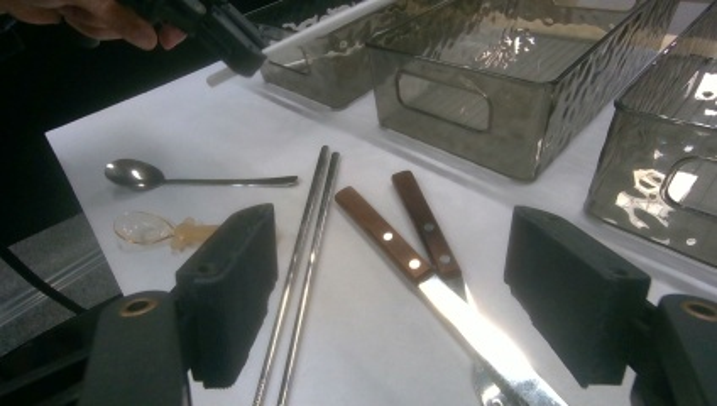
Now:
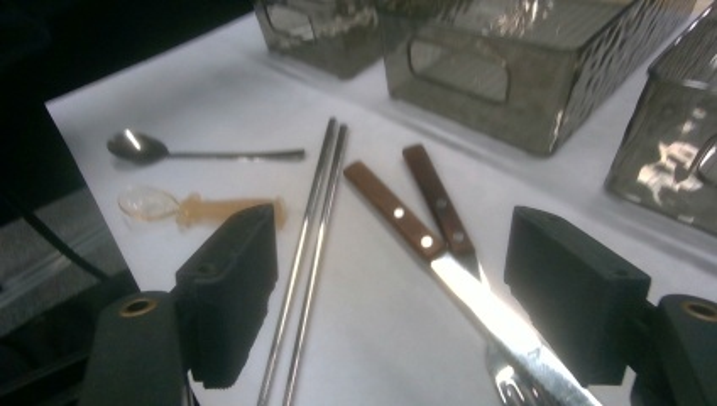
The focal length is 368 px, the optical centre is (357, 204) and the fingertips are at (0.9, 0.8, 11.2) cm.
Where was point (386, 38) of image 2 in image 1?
[375, 71]
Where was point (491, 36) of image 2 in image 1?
[474, 69]
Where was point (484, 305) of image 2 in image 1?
[470, 325]
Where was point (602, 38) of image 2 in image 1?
[575, 72]
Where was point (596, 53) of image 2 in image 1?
[569, 85]
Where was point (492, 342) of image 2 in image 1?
[479, 361]
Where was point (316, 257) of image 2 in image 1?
[307, 279]
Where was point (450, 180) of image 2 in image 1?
[438, 205]
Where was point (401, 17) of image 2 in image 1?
[389, 52]
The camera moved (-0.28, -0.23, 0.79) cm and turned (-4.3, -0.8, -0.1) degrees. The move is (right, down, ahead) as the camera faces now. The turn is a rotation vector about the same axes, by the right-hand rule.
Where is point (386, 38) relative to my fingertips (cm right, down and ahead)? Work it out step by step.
Match in image 1: (375, 71)
Lens distortion: small
With the camera's turn undone = (375, 71) rotated by (4.3, 0.8, 0.1) degrees = (381, 39)
Shift in x = 381 - 386 = -5 px, too small to triangulate
Estimated depth ~ 28.4 cm
Right of the camera = (x - centre x) * depth / focal length = (386 - 357) * 28.4 / 368 = 2.2 cm
Down from the camera = (y - centre y) * depth / focal length = (38 - 204) * 28.4 / 368 = -12.8 cm
Offset = (right, down, depth) - fingertips = (2.2, -12.8, 28.4) - (0.9, 0.8, 11.2) = (1.3, -13.6, 17.2) cm
Between the fingers? no
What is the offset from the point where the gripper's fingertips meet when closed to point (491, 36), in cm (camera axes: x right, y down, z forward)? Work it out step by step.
Match in image 1: (474, 69)
Lens distortion: small
With the camera's turn undone = (474, 69) rotated by (4.3, 0.8, 0.1) degrees = (484, 36)
Shift in x = 484 - 491 = -7 px, too small to triangulate
Estimated depth ~ 21.6 cm
Right of the camera = (x - centre x) * depth / focal length = (491 - 357) * 21.6 / 368 = 7.9 cm
Down from the camera = (y - centre y) * depth / focal length = (36 - 204) * 21.6 / 368 = -9.9 cm
Offset = (right, down, depth) - fingertips = (7.9, -9.9, 21.6) - (0.9, 0.8, 11.2) = (7.0, -10.7, 10.4) cm
Between the fingers? no
